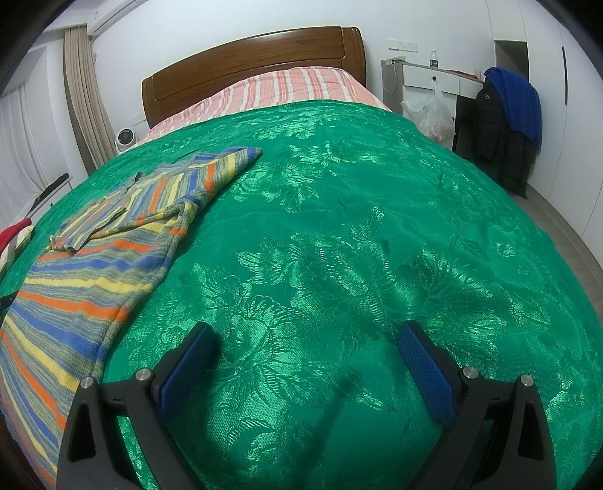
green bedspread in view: Yep
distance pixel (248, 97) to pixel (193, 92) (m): 0.71
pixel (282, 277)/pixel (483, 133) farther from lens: pixel (483, 133)
